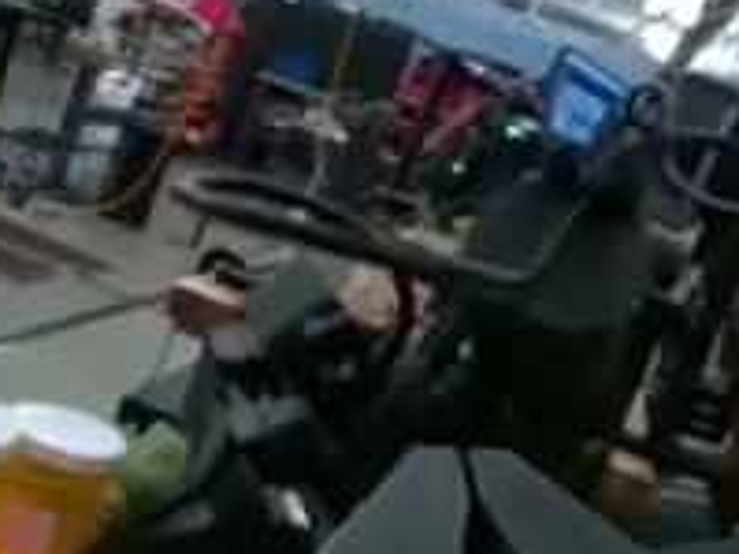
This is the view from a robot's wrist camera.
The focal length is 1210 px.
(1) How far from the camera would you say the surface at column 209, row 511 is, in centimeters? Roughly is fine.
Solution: About 47 cm from the camera.
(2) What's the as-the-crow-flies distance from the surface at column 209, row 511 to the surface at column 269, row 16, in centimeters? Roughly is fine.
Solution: I'd say 513 cm.
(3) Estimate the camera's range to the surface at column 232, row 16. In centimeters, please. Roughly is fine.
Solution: Looks like 546 cm.
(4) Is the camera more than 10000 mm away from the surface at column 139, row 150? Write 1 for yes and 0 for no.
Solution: 0
